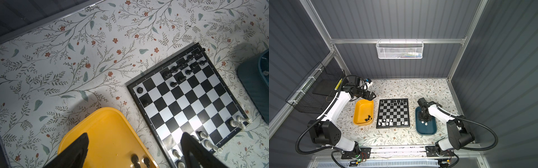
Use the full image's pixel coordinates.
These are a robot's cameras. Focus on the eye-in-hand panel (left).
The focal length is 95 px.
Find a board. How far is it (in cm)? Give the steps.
Location: (189, 101)
Edge pixels: (151, 131), (226, 85)
Apparent size = sqrt((226 - 151)^2 + (131 - 85)^2) = 88 px
Physical size ≈ 27.9 cm
Depth = focal length * physical size / apparent size = 95 * 27.9 / 88 = 30.1 cm
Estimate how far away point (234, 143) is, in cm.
29.5
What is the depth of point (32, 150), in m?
0.254
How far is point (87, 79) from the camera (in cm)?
29.2
